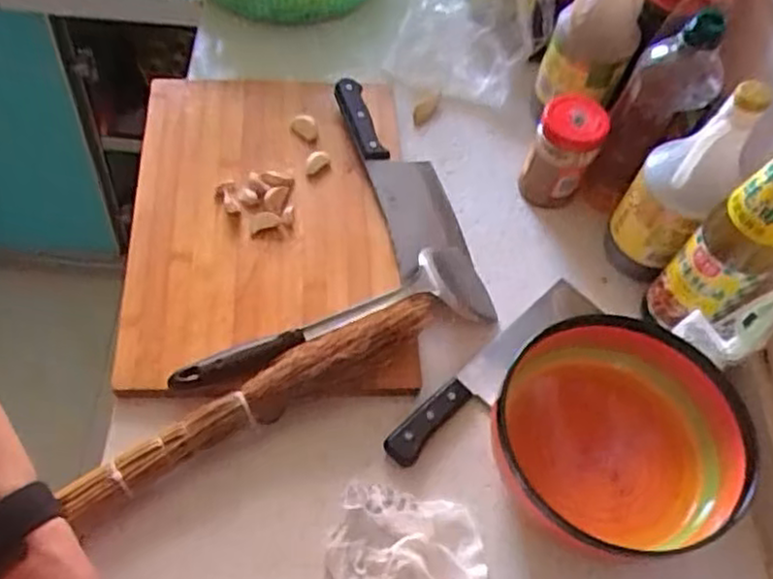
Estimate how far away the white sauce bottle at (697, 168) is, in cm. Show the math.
Opposite edges: (766, 84), (611, 263)
Real size ≈ 22.0 cm
Size in the image = √((766 - 611)² + (263 - 84)²) = 237 px
Focal length ≈ 720 px
Distance = focal length × real size / size in the image = 720 × 22.0 / 237 = 66.8 cm
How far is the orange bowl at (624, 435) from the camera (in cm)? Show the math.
Opposite edges: (492, 436), (756, 436)
Real size ≈ 22.6 cm
Size in the image = 756 - 492 = 264 px
Distance = focal length × real size / size in the image = 720 × 22.6 / 264 = 61.6 cm
